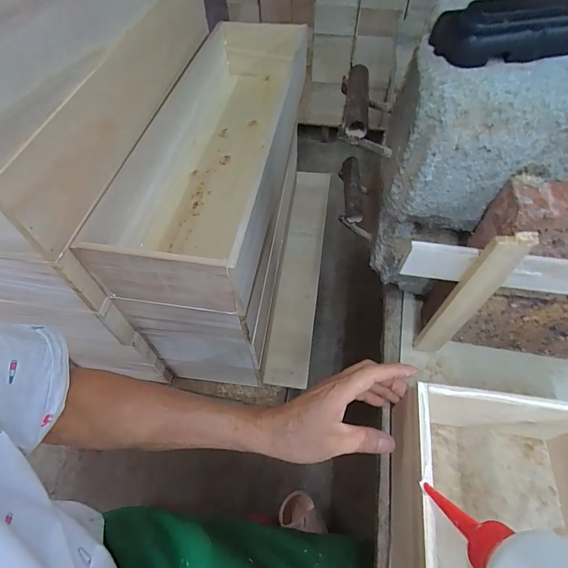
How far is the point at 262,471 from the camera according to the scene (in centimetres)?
94.2

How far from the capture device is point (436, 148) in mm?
255

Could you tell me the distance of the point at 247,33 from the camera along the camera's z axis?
2.106ft

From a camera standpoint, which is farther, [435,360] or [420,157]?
[435,360]

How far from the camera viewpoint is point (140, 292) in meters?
0.388

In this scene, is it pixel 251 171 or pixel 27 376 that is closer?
pixel 27 376

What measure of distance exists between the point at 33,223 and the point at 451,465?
44.7 centimetres

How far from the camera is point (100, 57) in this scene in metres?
0.349

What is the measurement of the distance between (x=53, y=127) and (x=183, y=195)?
19.9 centimetres

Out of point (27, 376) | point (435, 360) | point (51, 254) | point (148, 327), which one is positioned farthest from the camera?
point (148, 327)

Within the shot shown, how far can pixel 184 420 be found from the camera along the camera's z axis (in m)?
0.331

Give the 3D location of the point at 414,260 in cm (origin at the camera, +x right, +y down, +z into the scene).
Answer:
(10.9, -2.0, 29.0)

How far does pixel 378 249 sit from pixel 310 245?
422 millimetres

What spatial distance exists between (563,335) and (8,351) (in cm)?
52.2

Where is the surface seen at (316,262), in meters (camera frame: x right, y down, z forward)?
(0.074, -0.049, 0.787)

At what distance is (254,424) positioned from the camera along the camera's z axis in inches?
12.69

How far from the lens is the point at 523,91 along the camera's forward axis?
235mm

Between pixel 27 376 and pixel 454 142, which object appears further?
pixel 27 376

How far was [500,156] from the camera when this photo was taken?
252 millimetres

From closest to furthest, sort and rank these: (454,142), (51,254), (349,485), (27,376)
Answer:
(454,142), (27,376), (51,254), (349,485)

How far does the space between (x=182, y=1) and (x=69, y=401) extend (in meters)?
0.589

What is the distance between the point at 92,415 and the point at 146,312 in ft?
0.461

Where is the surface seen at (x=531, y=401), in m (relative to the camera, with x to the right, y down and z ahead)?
(0.209, 0.100, 0.294)
